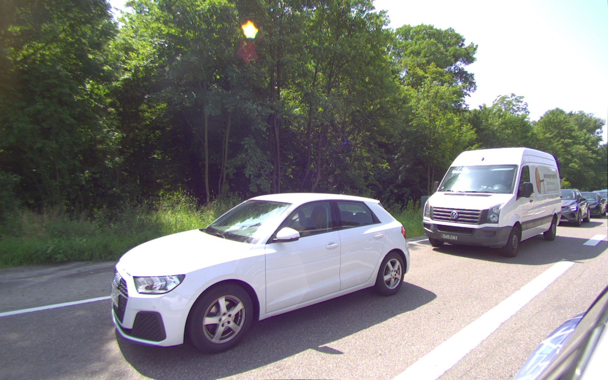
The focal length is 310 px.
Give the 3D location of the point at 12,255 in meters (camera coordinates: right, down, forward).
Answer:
(-5.54, 1.27, 6.05)

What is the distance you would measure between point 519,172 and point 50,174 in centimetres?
1365

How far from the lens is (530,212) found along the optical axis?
766 centimetres

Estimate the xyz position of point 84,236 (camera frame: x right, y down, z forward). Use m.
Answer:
(-5.25, 1.18, 7.65)

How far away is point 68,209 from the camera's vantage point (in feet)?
38.6

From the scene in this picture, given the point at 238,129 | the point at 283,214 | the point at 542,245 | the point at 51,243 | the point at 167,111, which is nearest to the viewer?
the point at 283,214

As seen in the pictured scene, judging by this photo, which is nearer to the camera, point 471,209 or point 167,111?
point 471,209

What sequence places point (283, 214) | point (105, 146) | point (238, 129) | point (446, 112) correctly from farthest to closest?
point (446, 112) → point (238, 129) → point (105, 146) → point (283, 214)

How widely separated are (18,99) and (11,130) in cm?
84

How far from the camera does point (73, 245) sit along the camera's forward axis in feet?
21.2

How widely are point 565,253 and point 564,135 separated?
60.3 meters

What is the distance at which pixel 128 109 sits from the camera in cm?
1521

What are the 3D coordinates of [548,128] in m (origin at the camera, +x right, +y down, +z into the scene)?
(42.33, -9.46, 53.51)

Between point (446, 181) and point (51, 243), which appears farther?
point (446, 181)

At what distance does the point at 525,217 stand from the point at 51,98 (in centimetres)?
1324

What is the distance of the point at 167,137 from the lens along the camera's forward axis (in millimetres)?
15451

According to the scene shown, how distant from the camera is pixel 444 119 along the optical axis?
2909 cm

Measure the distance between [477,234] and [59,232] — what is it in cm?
972

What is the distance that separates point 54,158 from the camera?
32.9ft

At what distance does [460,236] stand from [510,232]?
37.9 inches

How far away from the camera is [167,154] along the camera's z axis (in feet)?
51.4

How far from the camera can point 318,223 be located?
4321 mm

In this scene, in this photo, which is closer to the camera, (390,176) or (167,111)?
(167,111)
